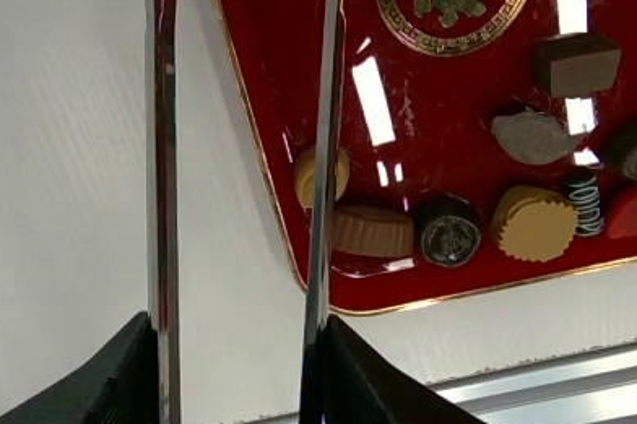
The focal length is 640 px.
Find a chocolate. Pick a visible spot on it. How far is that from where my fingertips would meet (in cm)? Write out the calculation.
Where the fingertips would meet: pixel (235, 335), depth: about 14.9 cm
Chocolate: pixel (538, 223), depth: about 24.3 cm
Forward = object depth - fingertip depth = 24.3 - 14.9 = 9.4 cm
Right of the fingertips: about 11.4 cm
Down from the fingertips: about -3.1 cm
Straight-line distance = sqrt(forward^2 + right^2 + down^2) = sqrt(9.4^2 + 11.4^2 + (-3.1)^2) = 15.1 cm
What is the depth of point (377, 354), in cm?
11.9
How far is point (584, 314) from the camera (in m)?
0.284
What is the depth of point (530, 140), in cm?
23.4
